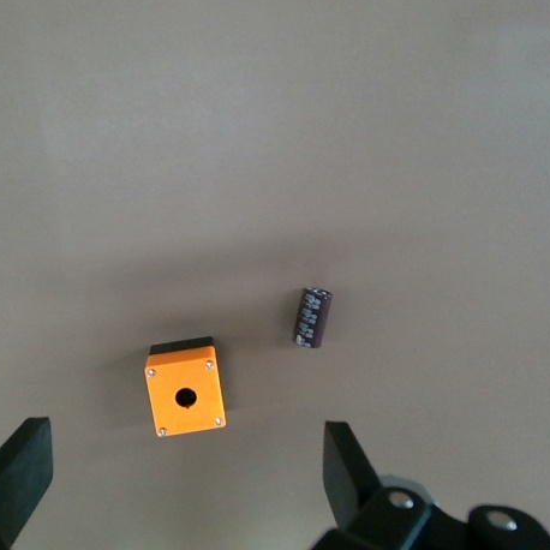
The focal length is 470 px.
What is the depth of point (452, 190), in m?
0.510
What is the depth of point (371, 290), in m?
0.526
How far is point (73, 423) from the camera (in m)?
0.536
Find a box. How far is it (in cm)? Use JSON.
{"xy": [184, 388], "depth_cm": 47.9}
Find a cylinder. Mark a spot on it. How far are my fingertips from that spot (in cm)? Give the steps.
Where the fingertips would meet: at (192, 432), depth ~ 16.4 cm
Cylinder: at (312, 316), depth ~ 50.3 cm
Ahead = object depth - fingertip depth = 50.3 - 16.4 = 33.9 cm
Right of the fingertips ~ 10.8 cm
Down from the fingertips ~ -0.3 cm
Distance = sqrt(ahead**2 + right**2 + down**2) = sqrt(33.9**2 + 10.8**2 + (-0.3)**2) = 35.6 cm
